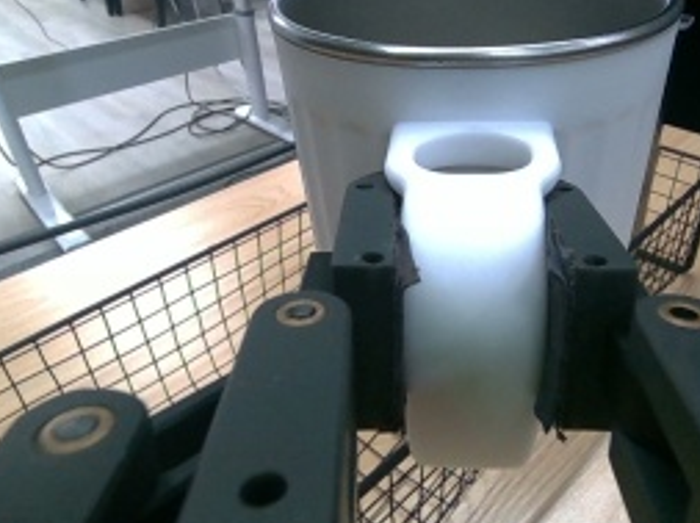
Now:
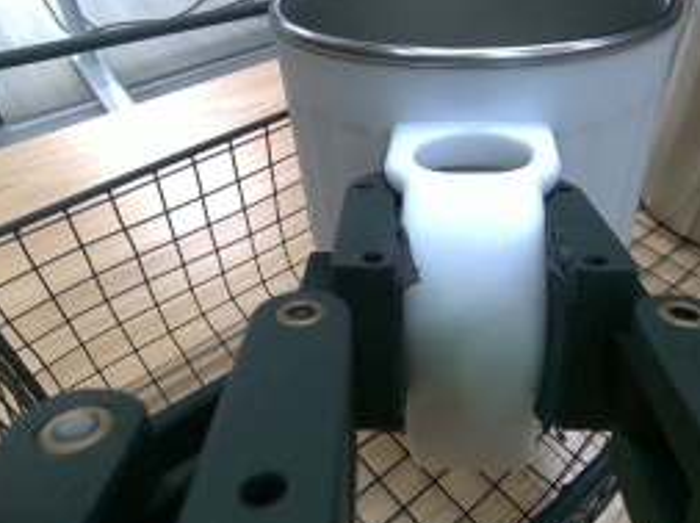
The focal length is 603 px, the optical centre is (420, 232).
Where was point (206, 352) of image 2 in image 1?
hidden
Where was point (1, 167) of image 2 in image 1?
out of view
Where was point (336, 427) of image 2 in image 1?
on the gripper
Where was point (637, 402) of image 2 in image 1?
on the gripper
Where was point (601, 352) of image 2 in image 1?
on the gripper
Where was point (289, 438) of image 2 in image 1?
on the gripper
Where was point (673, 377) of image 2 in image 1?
on the gripper
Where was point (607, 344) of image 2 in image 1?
on the gripper
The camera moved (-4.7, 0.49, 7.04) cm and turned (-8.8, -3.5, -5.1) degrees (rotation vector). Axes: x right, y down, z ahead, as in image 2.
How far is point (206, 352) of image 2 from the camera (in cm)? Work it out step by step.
In image 1: hidden, so can't triangulate
Depth by eye ≈ 22.3 cm
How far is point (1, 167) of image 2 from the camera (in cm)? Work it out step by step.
In image 1: out of view, so can't triangulate
Depth by eye ≈ 30.9 cm
